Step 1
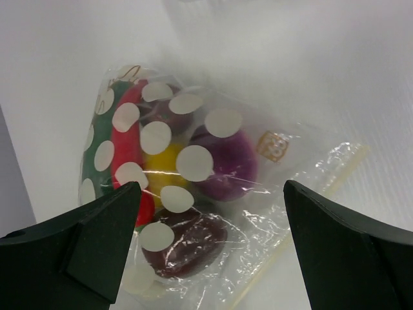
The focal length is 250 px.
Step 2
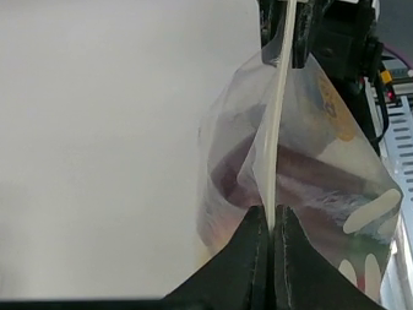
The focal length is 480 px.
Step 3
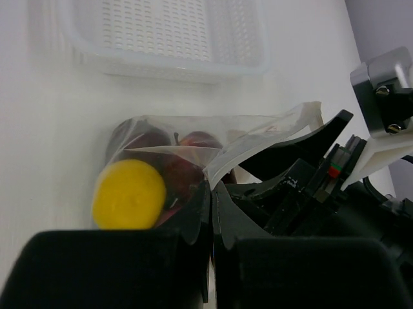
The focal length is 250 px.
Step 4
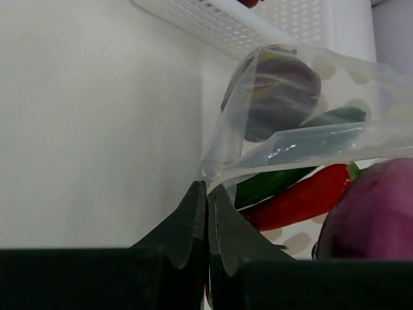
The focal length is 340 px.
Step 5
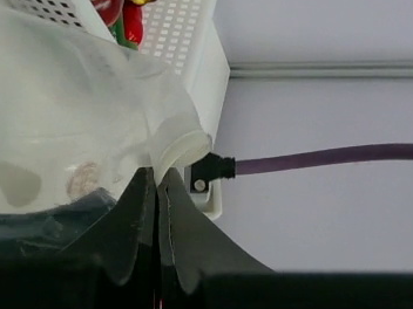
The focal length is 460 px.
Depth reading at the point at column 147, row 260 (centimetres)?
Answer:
8.4 centimeters.
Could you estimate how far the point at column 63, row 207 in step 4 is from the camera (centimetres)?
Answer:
I'd estimate 27.0 centimeters.
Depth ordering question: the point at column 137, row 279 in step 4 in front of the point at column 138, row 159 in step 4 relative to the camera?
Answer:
yes
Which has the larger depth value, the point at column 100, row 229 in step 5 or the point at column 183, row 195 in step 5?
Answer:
Farther: the point at column 183, row 195 in step 5
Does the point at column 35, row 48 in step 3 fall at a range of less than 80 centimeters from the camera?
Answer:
yes
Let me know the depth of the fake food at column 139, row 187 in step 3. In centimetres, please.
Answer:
Close to 24.0 centimeters.
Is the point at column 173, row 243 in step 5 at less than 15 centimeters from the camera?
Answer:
yes
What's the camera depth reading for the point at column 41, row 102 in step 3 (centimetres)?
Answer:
31.5 centimeters from the camera.
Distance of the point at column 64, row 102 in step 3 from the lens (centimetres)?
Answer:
32.7 centimeters.
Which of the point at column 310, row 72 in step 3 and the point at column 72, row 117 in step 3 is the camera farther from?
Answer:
The point at column 310, row 72 in step 3, it's more distant.
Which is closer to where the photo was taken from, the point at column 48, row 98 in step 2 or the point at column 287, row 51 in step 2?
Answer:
The point at column 287, row 51 in step 2 is in front.
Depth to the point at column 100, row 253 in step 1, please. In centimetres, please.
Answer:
The point at column 100, row 253 in step 1 sits about 9.9 centimeters away.
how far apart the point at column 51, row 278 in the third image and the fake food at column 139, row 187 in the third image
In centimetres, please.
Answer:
Looks like 21.5 centimeters.
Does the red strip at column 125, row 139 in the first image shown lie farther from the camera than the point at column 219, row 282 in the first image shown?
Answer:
no
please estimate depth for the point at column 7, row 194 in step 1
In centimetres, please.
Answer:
The camera is 48.7 centimeters from the point at column 7, row 194 in step 1.
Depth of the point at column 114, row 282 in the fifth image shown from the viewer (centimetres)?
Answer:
The camera is 4.1 centimeters from the point at column 114, row 282 in the fifth image shown.
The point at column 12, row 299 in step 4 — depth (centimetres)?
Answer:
The point at column 12, row 299 in step 4 sits about 3.2 centimeters away.
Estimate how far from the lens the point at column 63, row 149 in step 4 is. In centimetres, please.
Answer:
I'd estimate 27.6 centimeters.
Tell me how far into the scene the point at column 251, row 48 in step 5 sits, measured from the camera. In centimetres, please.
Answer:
Estimated at 95.6 centimeters.
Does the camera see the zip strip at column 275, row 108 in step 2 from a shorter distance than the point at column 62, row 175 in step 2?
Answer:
yes
